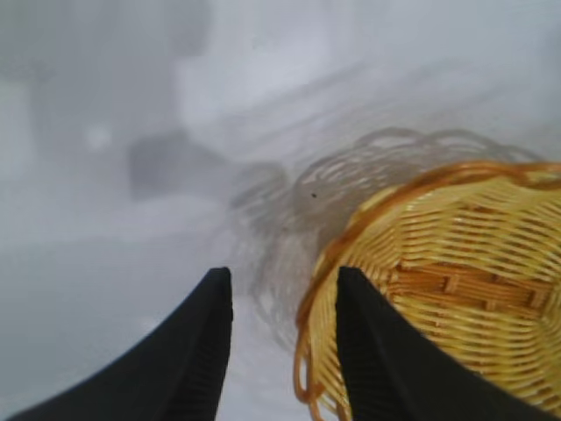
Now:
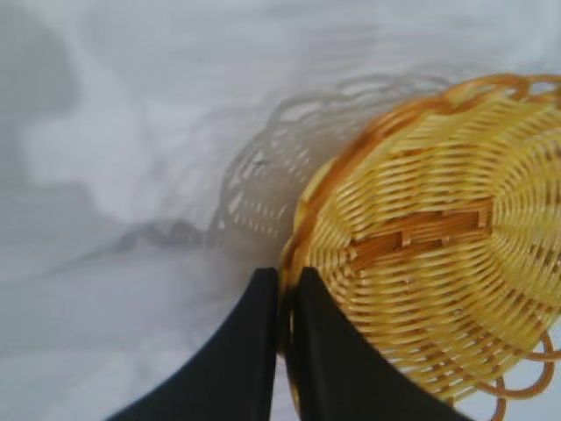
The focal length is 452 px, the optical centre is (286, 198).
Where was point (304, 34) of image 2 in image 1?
out of view
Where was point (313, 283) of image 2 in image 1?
on the gripper
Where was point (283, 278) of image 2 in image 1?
on the gripper
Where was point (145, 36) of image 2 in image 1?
out of view
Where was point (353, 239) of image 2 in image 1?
moved
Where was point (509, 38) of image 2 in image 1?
out of view
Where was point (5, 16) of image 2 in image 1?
out of view
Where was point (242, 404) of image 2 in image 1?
on the gripper
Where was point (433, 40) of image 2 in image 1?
out of view
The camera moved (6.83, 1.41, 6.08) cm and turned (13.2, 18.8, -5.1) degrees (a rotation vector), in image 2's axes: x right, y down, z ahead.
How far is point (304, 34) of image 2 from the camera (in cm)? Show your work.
In image 1: out of view, so can't triangulate
Estimated depth ≈ 17.0 cm
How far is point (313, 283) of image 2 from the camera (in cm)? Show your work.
In image 1: it moves with the camera, so can't triangulate
Estimated depth ≈ 10.9 cm
